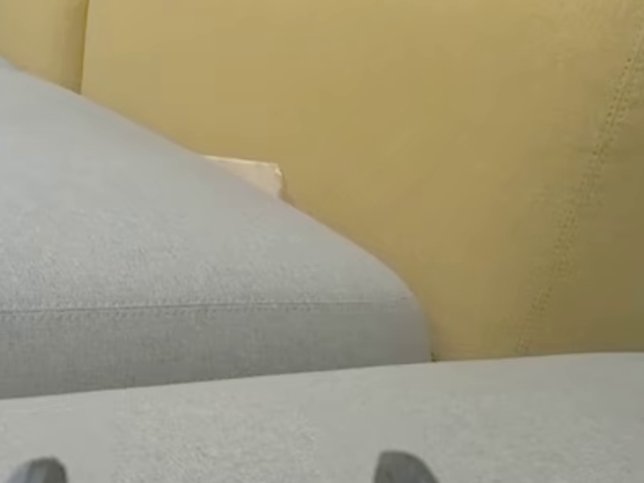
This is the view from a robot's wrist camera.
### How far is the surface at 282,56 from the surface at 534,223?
0.435m.

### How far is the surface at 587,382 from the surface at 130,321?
0.293m.

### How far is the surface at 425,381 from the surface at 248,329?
0.208m.

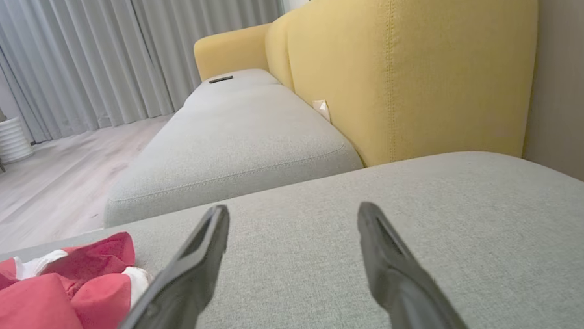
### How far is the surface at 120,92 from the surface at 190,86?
0.775m.

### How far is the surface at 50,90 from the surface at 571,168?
4.389m.

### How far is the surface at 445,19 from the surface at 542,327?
0.497m.

